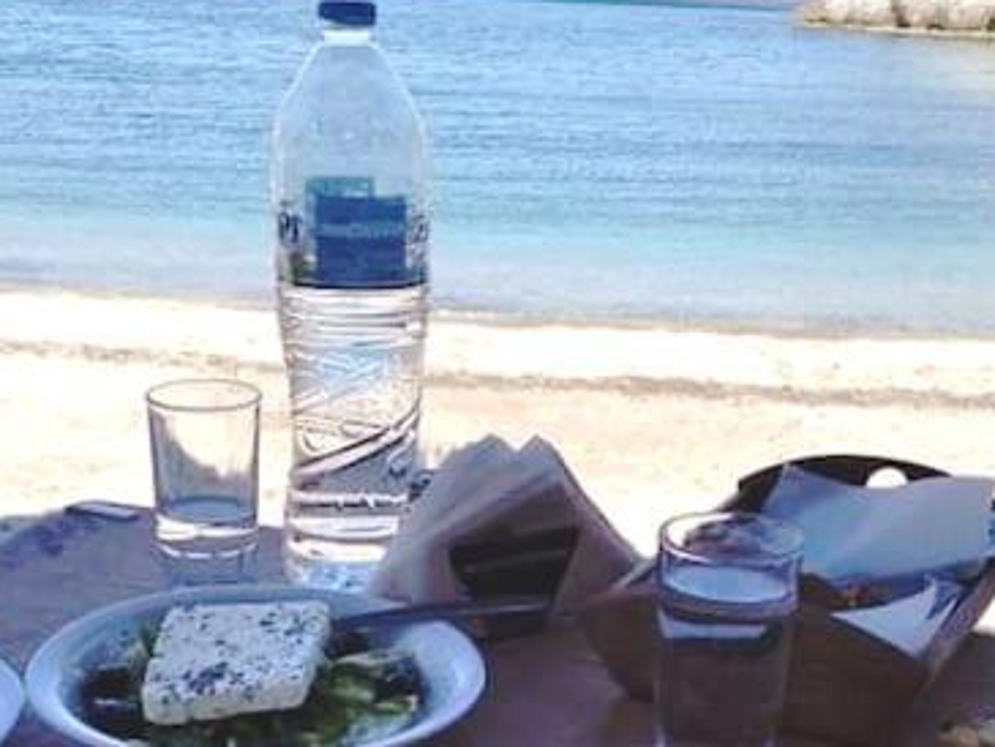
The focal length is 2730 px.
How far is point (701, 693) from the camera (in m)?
1.129
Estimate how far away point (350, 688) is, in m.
1.175
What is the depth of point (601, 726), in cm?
122.5
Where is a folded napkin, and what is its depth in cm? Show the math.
Position in the image: (502, 532)
Endpoints: (391, 543), (611, 527)
Apparent span = √((611 − 391)² + (543 − 527)²) = 221 px
Physical span ≈ 10.8 cm
Distance from the camera = focal length × physical span ÷ apparent span = 2730 × 10.8 ÷ 221 = 133.4 cm
